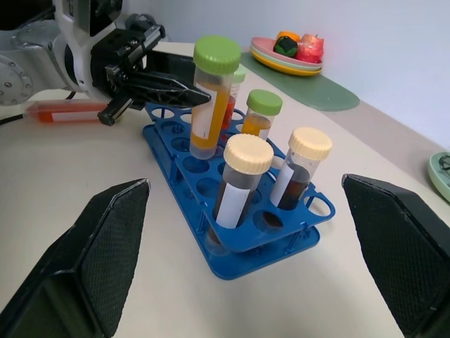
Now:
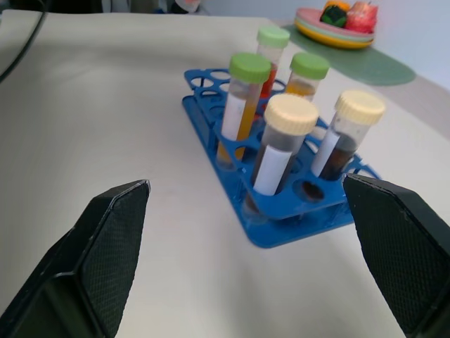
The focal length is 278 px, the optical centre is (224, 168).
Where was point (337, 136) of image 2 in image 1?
[292, 170]
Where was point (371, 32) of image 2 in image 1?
[319, 61]
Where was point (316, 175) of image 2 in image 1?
[275, 205]
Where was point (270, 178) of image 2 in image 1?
[231, 212]
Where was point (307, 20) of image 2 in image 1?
[262, 49]
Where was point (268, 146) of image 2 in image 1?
[228, 183]
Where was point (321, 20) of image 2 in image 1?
[274, 49]
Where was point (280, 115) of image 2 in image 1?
[238, 155]
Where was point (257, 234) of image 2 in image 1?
[220, 266]
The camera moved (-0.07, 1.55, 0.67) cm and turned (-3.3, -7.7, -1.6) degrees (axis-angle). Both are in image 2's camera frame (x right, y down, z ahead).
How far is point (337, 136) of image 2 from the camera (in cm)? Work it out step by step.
Match in image 1: (292, 170)
Lens distortion: small
Without the rotation = (292, 170) rotated by (3.3, 7.7, 1.6) degrees = (333, 156)
Parallax in y = 156 - 136 = 20 px
Pixels from centre = 156 - 168 = -12 px
Depth = (focal length * move down - pixels from centre * move ahead) / parallax = (278 * 1.55 - (-12) * 0.67) / 20 = (430.9 - (-8.04)) / 20 = 438.94 / 20 = 21.9 cm
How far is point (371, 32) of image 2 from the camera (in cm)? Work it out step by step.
Match in image 1: (319, 61)
Lens distortion: small
Without the rotation = (319, 61) rotated by (3.3, 7.7, 1.6) degrees = (370, 39)
Parallax in y = 39 - 32 = 7 px, too small to triangulate
Estimated depth ~ 65.3 cm
